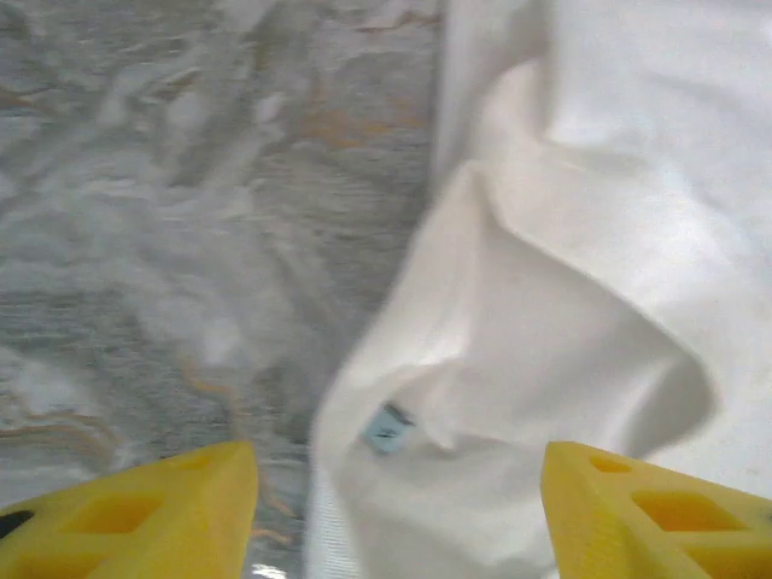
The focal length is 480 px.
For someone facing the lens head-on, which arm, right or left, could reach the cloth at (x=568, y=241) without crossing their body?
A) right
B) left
B
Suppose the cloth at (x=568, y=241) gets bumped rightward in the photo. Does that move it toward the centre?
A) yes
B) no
B
